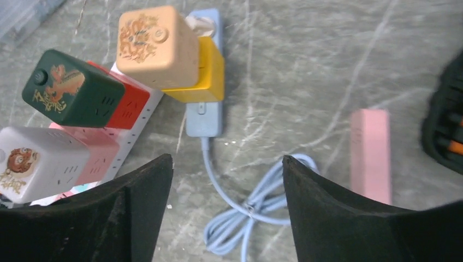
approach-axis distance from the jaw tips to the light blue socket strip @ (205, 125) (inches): 4.7
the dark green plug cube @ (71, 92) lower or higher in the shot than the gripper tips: higher
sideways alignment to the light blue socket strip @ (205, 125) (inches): left by 1.4
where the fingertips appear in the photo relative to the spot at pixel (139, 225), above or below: above
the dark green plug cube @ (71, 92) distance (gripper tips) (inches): 6.3
